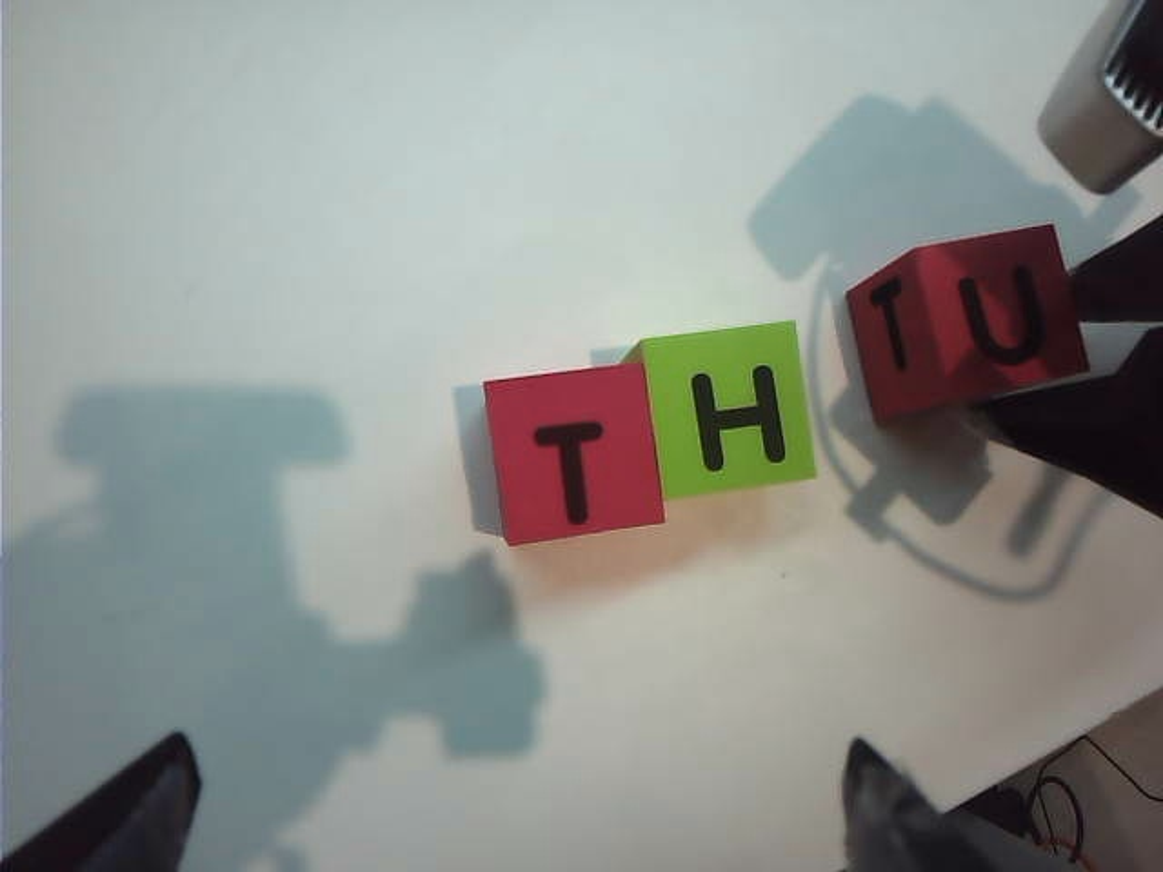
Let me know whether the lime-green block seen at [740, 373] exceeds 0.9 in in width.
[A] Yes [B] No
[A] Yes
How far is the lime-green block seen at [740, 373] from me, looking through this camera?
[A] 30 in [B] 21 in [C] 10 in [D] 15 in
[C] 10 in
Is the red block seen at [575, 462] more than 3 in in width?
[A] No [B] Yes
[A] No
